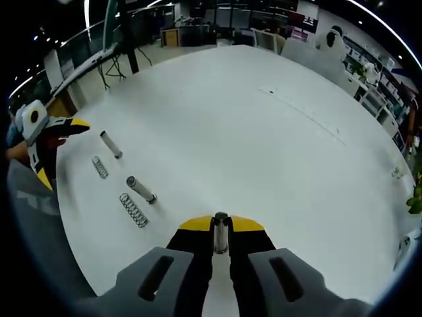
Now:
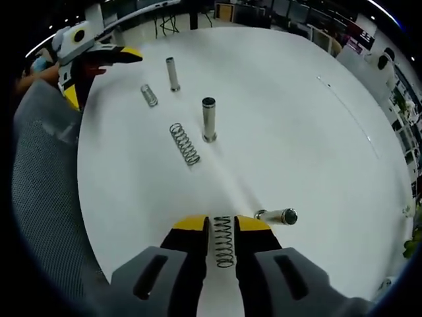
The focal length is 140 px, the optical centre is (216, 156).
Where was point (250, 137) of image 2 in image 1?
[185, 190]
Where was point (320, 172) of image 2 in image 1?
[267, 199]
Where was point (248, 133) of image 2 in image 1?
[182, 186]
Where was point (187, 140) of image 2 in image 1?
[134, 207]
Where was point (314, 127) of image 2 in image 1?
[254, 153]
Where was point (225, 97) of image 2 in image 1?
[159, 153]
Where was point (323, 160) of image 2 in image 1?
[269, 185]
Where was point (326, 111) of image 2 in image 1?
[270, 126]
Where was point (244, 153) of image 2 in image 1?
[182, 207]
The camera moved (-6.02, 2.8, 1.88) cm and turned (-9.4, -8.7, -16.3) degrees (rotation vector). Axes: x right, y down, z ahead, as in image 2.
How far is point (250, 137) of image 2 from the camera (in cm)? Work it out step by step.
Same point in image 1: (185, 190)
Lens distortion: small
Without the rotation = (185, 190) rotated by (9.4, 8.7, 16.3) degrees = (202, 160)
Shift in x = 202 - 250 = -48 px
Pixels from centre = 202 - 216 = -14 px
Depth = (focal length · move right - pixels from centre · move ahead) / shift = (140 · (-6.02) - (-14) · 1.88) / (-48) = (-842.8 - (-26.32)) / (-48) = -816.48 / (-48) = 17.0 cm
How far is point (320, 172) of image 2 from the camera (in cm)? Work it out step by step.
Same point in image 1: (267, 199)
Lens distortion: too large to triangulate
Estimated depth ≈ 14.7 cm
